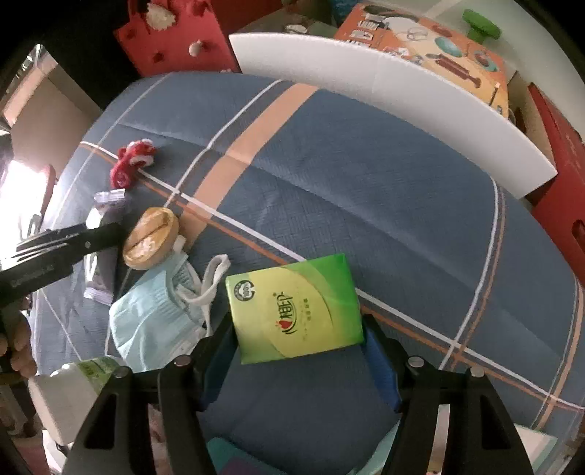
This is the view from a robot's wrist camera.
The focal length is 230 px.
camera to the green tissue pack at (294, 309) distance pls

10.7 cm.

Estimate depth: the white foam board at (384, 95).

17.2 cm.

Distance between the white foam board at (384, 95) and the green tissue pack at (294, 309) please

22.0 cm.

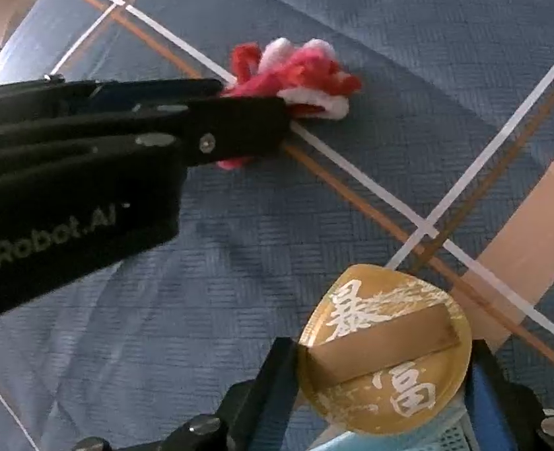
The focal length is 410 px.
camera to the spot at pixel (367, 351) distance pls

10.9 cm.

Estimate depth: the spot at pixel (450, 280).

12.3 cm.

Distance between the spot at pixel (450, 280) and the spot at pixel (403, 38) please

9.5 cm.

